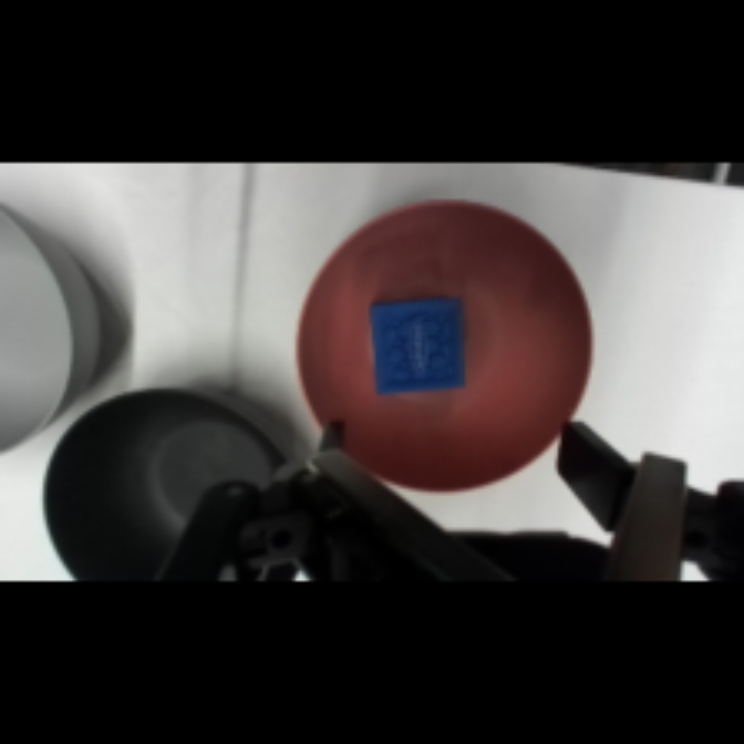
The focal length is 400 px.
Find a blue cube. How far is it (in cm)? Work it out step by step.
Pixel: (420, 347)
Endpoints: (416, 304), (422, 390)
Apparent size = sqrt((422 - 416)^2 + (390 - 304)^2) = 86 px
True size ≈ 5.8 cm
Distance from the camera = focal length * true size / apparent size = 400 * 5.8 / 86 = 27.0 cm
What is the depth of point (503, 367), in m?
0.289
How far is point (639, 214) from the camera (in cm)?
27.4
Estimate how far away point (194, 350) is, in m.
0.299
